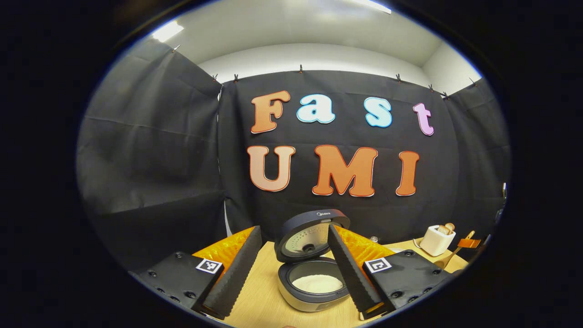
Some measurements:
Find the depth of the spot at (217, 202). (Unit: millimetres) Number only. 866
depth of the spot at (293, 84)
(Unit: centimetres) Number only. 85.4
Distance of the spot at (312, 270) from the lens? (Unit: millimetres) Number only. 370
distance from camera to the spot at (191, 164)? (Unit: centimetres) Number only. 70.0
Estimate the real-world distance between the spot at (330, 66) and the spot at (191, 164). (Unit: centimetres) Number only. 122.5
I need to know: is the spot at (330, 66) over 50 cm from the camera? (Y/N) Y
